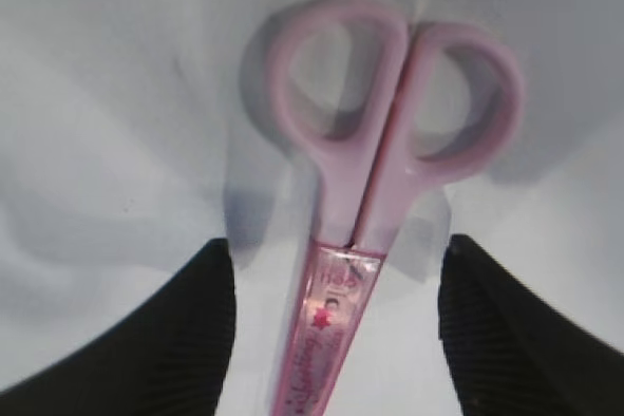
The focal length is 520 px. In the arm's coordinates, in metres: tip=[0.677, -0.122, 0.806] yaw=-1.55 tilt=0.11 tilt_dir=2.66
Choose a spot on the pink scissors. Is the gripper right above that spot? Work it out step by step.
Pink scissors: at (375, 173)
Going straight down, the gripper lands at: (334, 252)
Offset right in the picture ≈ 0.008 m
Offset up in the picture ≈ 0.023 m
Picture right, in the arm's axes = (cos(yaw), sin(yaw)) = (cos(-1.55), sin(-1.55)) = (0.021, -1.000)
Picture up, in the arm's axes = (-sin(yaw), cos(yaw)) = (1.000, 0.021)
Move = offset right · picture right + offset up · picture up = 0.008 · (0.021, -1.000) + 0.023 · (1.000, 0.021) = (0.023, -0.008) m
New position = tip + move = (0.677, -0.122) + (0.023, -0.008) = (0.700, -0.130) m
Length of the move = √(0.023² + (-0.008)²) = 0.024 m
Lined up (within 0.02 m)? 0.024 ≥ 0.02, so no
